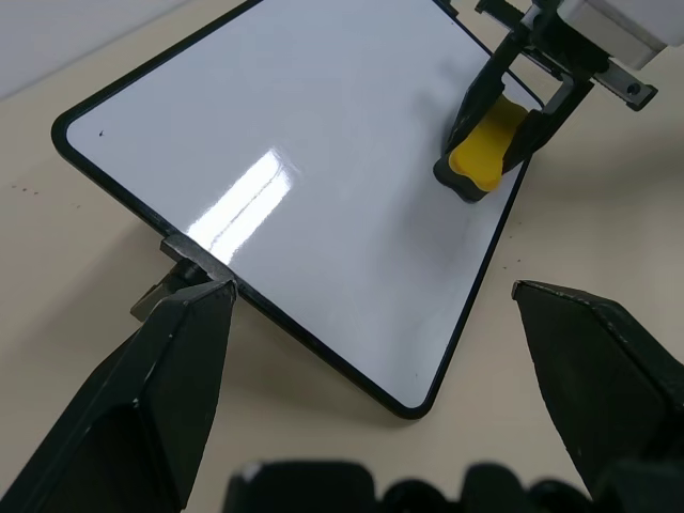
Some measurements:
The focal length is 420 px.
The distance from the camera to the point at 481,471 is 5.3 cm.
In this image, the depth of the point at 135,125 is roughly 17.5 cm.
Measured in 3D, the distance from the point at 238,63 to the point at 135,125 is 6.7 cm.
